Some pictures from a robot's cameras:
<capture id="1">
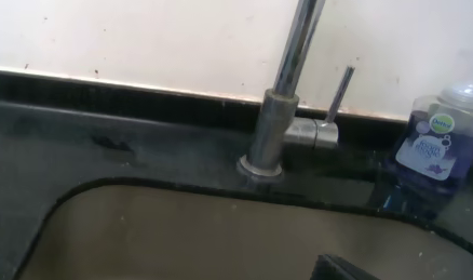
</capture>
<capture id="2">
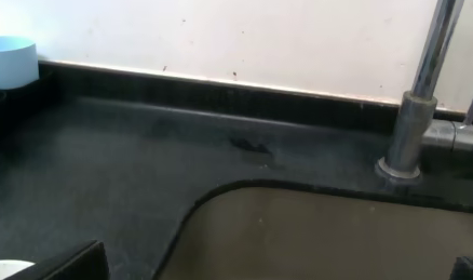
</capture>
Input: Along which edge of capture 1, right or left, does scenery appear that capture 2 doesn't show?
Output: right
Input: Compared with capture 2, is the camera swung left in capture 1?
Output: no
